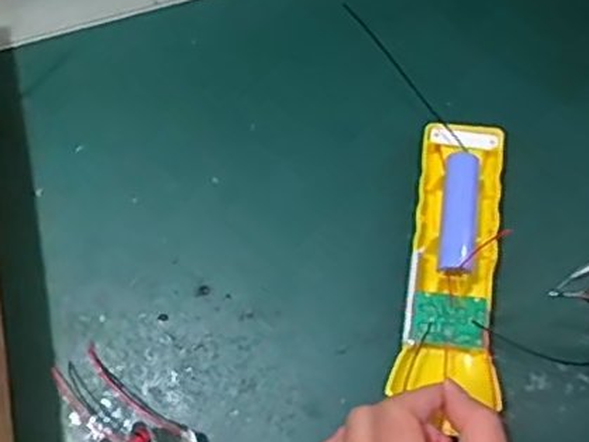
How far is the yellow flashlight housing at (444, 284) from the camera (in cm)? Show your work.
Endpoints: (473, 124), (439, 382)
Physical size ~ 13.4 cm
Apparent size = sqrt((473 - 439)**2 + (382 - 124)**2) = 260 px
Focal length ~ 790 px
Distance from the camera = focal length * physical size / apparent size = 790 * 13.4 / 260 = 40.7 cm
